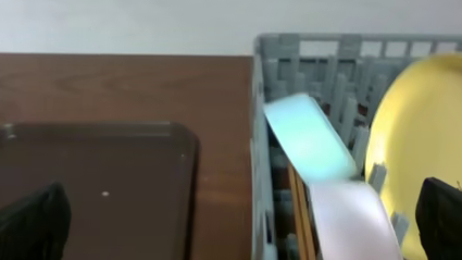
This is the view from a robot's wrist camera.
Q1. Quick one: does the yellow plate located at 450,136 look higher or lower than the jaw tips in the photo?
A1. Higher.

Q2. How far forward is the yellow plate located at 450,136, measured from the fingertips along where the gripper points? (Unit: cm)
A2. 19.4 centimeters.

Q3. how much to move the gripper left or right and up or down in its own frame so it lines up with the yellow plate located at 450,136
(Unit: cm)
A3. Right by 19.0 centimeters, then down by 10.3 centimeters.

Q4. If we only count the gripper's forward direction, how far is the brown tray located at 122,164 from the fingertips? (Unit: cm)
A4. 28.8 centimeters.

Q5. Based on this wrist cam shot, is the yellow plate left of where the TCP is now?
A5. No.

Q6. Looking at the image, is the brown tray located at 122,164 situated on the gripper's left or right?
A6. Left.

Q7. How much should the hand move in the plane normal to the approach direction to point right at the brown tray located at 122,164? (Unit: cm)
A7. Left by 14.5 centimeters, then down by 20.8 centimeters.

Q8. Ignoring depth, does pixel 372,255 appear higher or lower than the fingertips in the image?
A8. Lower.

